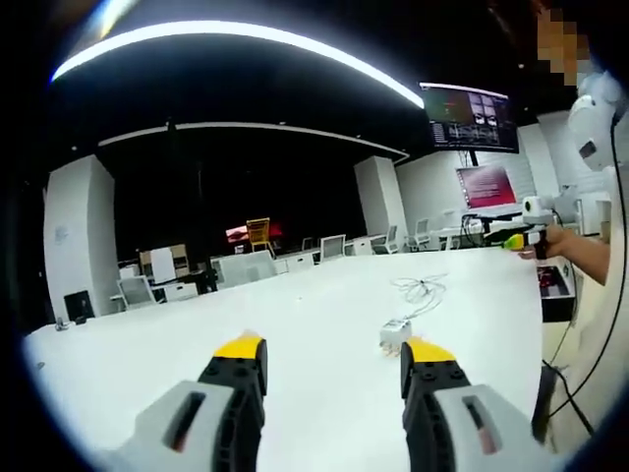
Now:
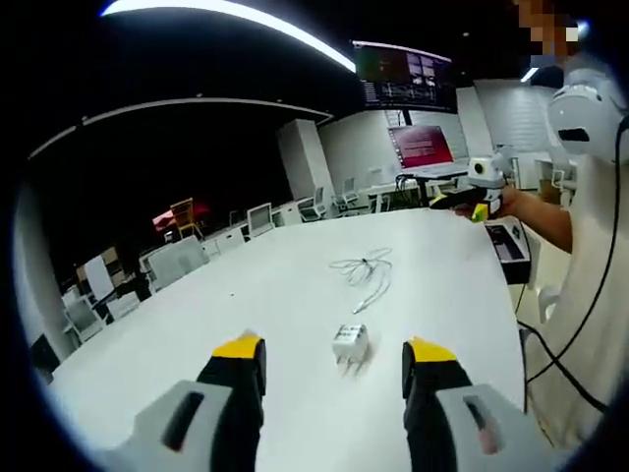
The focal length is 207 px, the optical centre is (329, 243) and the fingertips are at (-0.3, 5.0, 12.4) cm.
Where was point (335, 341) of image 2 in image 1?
[383, 328]
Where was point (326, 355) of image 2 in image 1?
[373, 342]
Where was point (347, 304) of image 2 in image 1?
[400, 311]
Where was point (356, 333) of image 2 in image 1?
[401, 325]
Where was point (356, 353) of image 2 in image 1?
[397, 340]
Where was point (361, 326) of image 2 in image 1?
[407, 321]
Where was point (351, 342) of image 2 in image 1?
[396, 330]
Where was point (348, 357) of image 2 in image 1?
[389, 344]
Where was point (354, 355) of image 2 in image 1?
[395, 342]
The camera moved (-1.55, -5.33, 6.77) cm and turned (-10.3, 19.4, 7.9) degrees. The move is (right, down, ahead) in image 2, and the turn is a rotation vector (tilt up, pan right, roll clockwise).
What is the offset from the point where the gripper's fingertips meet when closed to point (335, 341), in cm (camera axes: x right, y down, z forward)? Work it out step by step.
Same point in image 1: (383, 328)
Lens distortion: small
Without the rotation = (383, 328) rotated by (10.3, -19.4, -7.9) degrees = (319, 282)
Shift in y = 282 - 341 = -59 px
Pixels from centre = 282 - 243 = 39 px
Depth = (focal length × move down - pixels from centre × move ahead) / shift = (207 × (-5.33) - 39 × 6.77) / (-59) = (-1103.31 - 264.03) / (-59) = -1367.34 / (-59) = 23.2 cm
Right of the camera ≈ 0.7 cm
Down from the camera ≈ 12.0 cm
From the fingertips = (right, down, depth) - fingertips = (0.7, 12.0, 23.2) - (-0.3, 5.0, 12.4) = (1.0, 7.0, 10.8) cm
Between the fingers? no
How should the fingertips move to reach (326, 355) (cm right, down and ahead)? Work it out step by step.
Same point in image 1: (373, 342)
Lens distortion: small
Without the rotation = (373, 342) rotated by (10.3, -19.4, -7.9) degrees = (311, 296)
Shift in y = 296 - 355 = -59 px
Pixels from centre = 296 - 243 = 53 px
Depth = (focal length × move down - pixels from centre × move ahead) / shift = (207 × (-5.33) - 53 × 6.77) / (-59) = (-1103.31 - 358.81) / (-59) = -1462.12 / (-59) = 24.8 cm
Right of the camera ≈ -0.4 cm
Down from the camera ≈ 15.0 cm
From the fingertips = (right, down, depth) - fingertips = (-0.4, 15.0, 24.8) - (-0.3, 5.0, 12.4) = (-0.1, 10.0, 12.4) cm
Between the fingers? no
